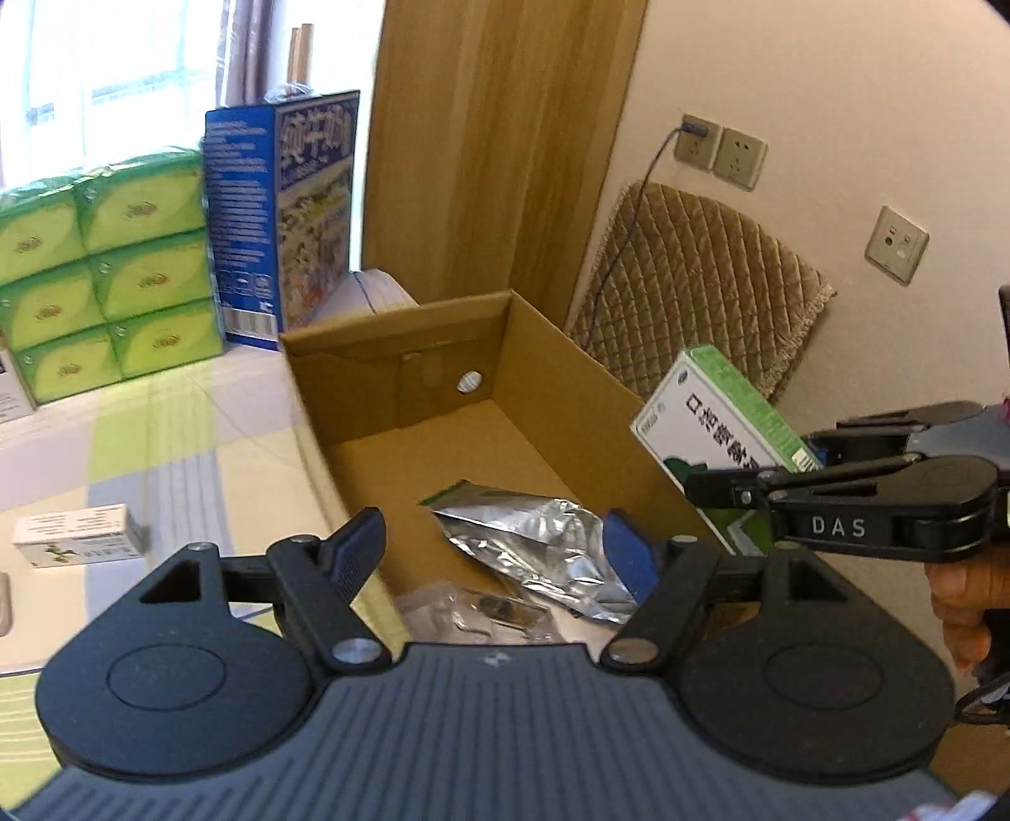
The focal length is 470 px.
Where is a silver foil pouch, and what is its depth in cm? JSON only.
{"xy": [545, 542], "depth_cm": 29.2}
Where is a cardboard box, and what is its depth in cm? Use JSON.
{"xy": [545, 420], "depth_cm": 43.2}
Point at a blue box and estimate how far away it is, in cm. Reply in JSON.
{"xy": [278, 167], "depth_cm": 38.1}
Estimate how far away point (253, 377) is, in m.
0.47
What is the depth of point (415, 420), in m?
0.45
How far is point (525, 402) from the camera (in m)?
0.45
